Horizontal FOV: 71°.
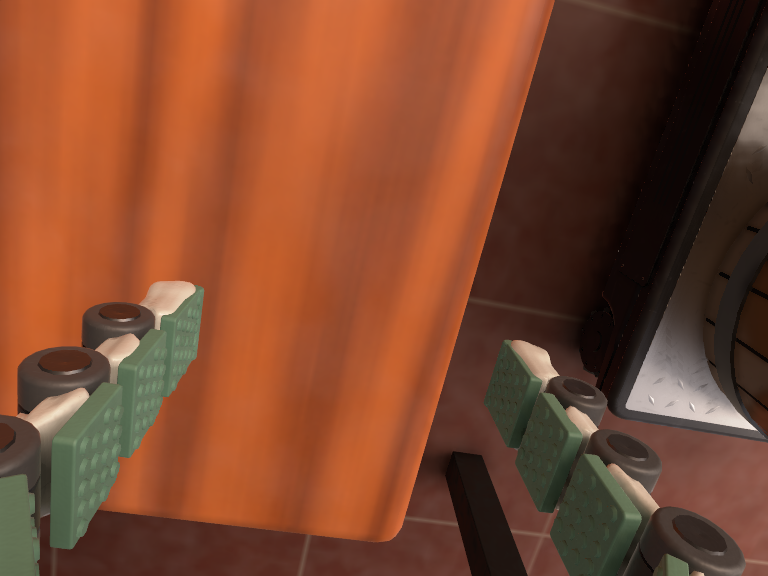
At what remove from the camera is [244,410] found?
26.5 centimetres

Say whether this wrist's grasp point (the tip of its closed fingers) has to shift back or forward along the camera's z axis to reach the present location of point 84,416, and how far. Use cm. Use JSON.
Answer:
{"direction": "back", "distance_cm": 6.0}

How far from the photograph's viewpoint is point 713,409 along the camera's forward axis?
676mm

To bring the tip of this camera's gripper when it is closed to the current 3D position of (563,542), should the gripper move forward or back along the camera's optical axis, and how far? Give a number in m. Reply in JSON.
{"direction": "back", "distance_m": 0.037}

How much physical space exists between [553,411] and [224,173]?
165mm

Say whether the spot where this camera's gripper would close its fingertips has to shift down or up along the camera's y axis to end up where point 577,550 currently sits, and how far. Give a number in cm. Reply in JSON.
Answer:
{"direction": "down", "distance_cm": 3.0}

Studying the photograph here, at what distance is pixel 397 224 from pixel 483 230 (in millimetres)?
41

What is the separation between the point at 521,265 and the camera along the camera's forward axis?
764 mm

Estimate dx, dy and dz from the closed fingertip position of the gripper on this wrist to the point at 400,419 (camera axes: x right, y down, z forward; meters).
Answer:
(0.017, 0.045, 0.126)

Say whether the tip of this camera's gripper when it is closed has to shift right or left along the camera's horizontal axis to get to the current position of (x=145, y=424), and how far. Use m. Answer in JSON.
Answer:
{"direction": "left", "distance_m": 0.043}

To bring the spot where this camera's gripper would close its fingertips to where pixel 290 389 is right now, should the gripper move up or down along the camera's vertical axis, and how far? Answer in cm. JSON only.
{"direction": "down", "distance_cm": 2.8}

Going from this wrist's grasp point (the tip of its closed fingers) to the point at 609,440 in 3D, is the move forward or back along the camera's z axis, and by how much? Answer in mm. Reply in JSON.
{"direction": "back", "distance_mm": 33}

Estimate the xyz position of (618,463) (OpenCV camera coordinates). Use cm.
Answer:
(4.7, 3.6, 10.9)

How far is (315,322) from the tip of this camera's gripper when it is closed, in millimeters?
107

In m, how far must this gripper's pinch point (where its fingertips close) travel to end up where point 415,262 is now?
0.106

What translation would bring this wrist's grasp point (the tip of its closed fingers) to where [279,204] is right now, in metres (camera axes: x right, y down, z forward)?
(-0.036, -0.058, 0.084)

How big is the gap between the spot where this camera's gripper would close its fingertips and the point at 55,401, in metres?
0.074

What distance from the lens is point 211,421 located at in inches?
10.48

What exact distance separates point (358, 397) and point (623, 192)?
2.000ft

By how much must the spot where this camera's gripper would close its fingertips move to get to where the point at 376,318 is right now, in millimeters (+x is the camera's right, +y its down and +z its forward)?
(5, -7, 106)
